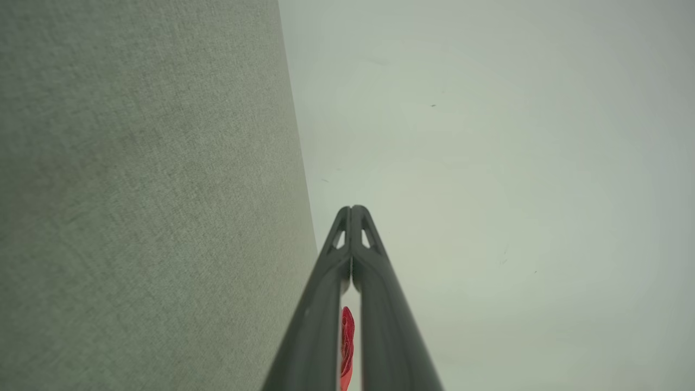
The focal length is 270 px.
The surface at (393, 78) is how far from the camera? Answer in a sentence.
That's 462 millimeters.
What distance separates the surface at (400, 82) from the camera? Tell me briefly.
About 462 millimeters.
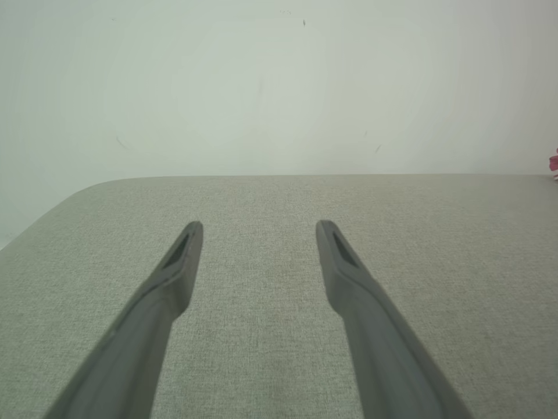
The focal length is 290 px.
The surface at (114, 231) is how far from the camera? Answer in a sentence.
That's 332 millimeters.
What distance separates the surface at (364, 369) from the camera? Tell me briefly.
About 68 millimeters.
